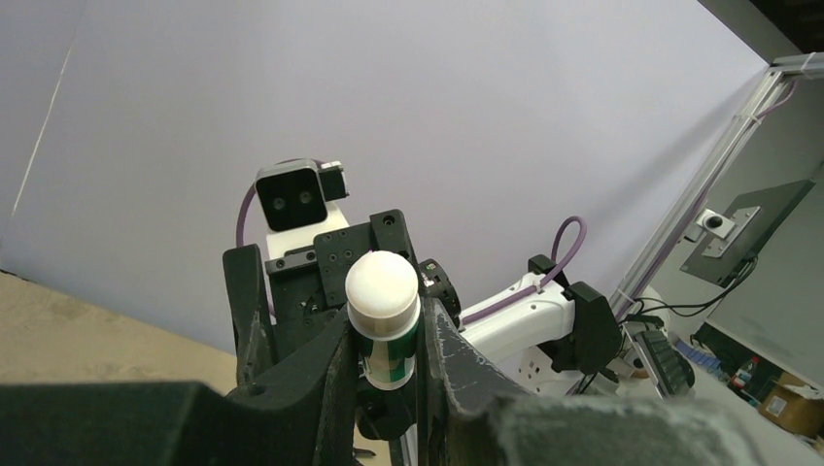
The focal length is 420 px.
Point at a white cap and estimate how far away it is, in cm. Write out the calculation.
Pixel: (382, 277)
Endpoints: (379, 250), (385, 338)
Span in pixels = sqrt((385 - 379)^2 + (338 - 250)^2) = 88 px
Real span ≈ 2.3 cm
Distance = focal length * real span / span in pixels = 420 * 2.3 / 88 = 11.0 cm
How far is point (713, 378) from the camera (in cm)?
265.3
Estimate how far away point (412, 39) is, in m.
0.665
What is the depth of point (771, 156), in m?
2.392
